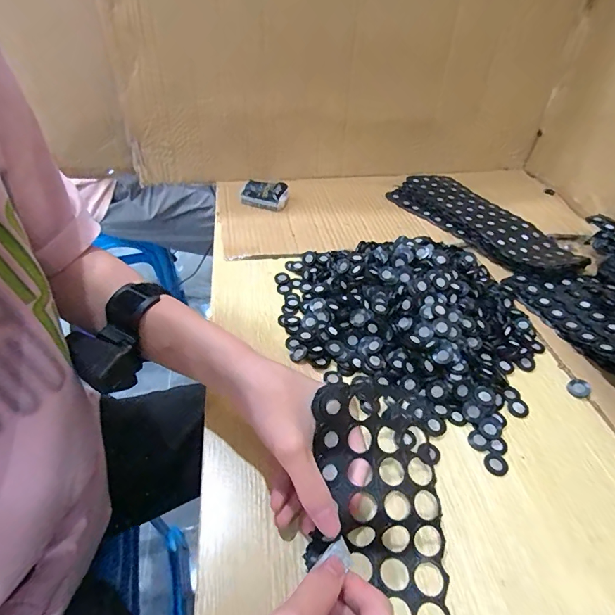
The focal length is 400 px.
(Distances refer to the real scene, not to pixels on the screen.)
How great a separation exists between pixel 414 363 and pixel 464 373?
0.045 meters

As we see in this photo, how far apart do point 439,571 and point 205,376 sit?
21.2 centimetres

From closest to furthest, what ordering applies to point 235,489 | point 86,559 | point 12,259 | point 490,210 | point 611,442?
point 12,259, point 235,489, point 611,442, point 86,559, point 490,210

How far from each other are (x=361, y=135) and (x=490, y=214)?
24.5cm

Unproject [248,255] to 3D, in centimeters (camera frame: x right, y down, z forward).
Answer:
(-7.8, -6.8, 52.6)

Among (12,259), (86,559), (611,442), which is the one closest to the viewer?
(12,259)

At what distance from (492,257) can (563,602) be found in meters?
0.399

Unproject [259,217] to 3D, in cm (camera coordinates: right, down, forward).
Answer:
(-7.1, -13.3, 59.8)

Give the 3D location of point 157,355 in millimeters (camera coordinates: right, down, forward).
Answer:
(-127, 41, 340)

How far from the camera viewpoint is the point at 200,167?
2.126 ft

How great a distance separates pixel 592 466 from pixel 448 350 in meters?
0.148

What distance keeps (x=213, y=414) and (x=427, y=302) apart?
241mm

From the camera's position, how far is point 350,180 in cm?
70.6

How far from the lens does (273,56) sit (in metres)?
0.601

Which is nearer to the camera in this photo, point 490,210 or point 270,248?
point 270,248

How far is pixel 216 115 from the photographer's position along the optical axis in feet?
2.025

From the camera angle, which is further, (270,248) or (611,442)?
(270,248)

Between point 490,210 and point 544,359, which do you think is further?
point 490,210

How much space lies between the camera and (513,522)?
0.302m

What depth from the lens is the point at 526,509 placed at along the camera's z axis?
31.0 centimetres

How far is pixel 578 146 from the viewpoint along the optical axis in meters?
0.672

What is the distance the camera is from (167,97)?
0.593 metres

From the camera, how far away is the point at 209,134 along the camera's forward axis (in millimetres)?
626
